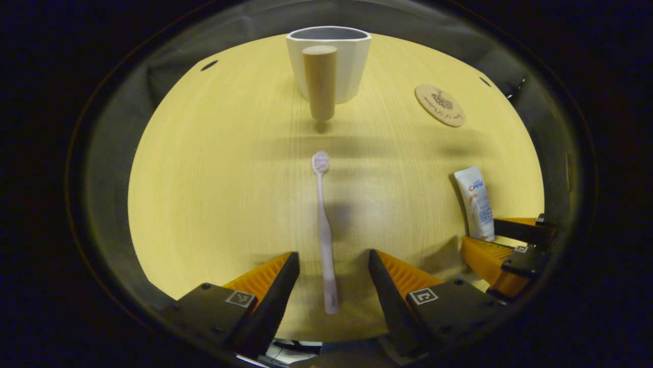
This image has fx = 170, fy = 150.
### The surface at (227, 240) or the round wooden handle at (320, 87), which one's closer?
the round wooden handle at (320, 87)

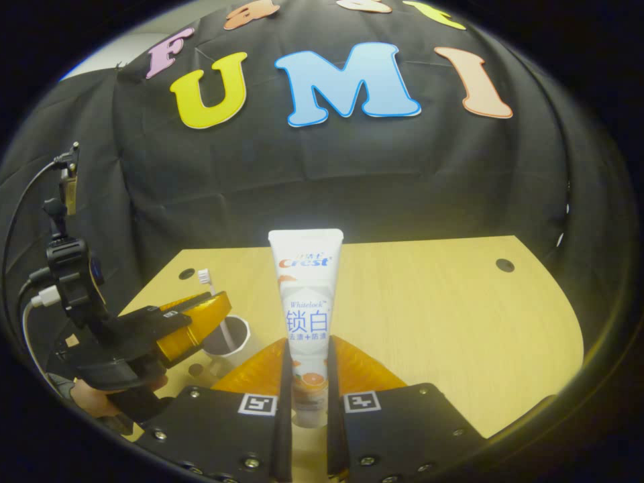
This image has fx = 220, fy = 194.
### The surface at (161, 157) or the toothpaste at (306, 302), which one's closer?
the toothpaste at (306, 302)

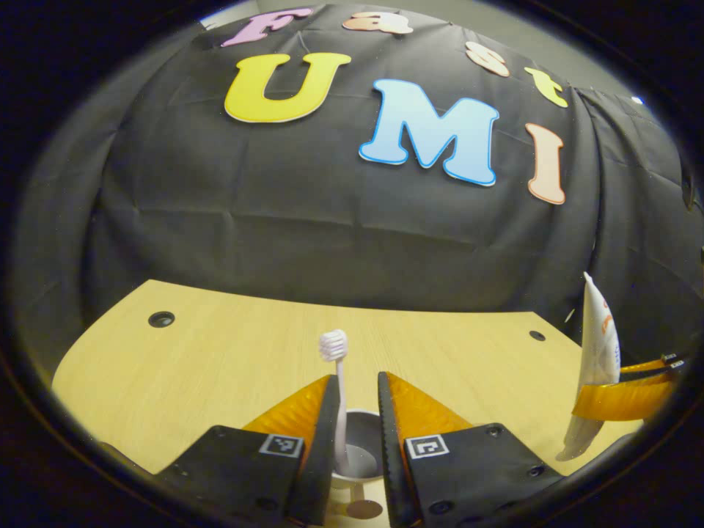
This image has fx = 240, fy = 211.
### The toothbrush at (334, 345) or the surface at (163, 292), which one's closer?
the toothbrush at (334, 345)

